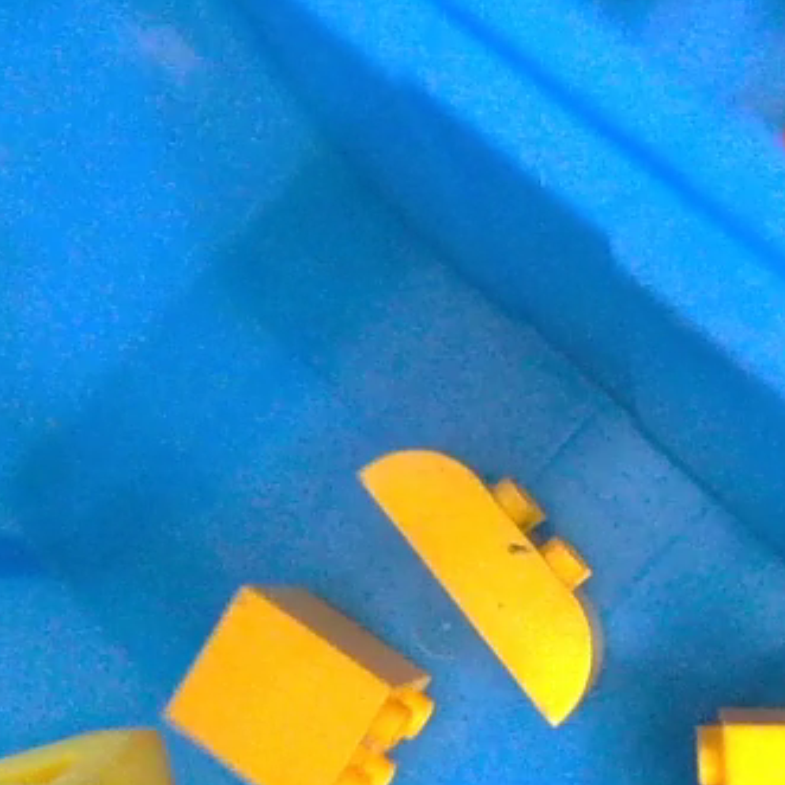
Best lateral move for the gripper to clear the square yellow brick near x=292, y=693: right.
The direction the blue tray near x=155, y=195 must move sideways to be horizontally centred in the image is right.
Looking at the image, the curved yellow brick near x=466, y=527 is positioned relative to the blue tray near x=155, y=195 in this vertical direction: down.
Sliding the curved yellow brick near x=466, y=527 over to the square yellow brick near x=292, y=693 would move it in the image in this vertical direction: down.
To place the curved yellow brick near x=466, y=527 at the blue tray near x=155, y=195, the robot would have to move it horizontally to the left in the image.
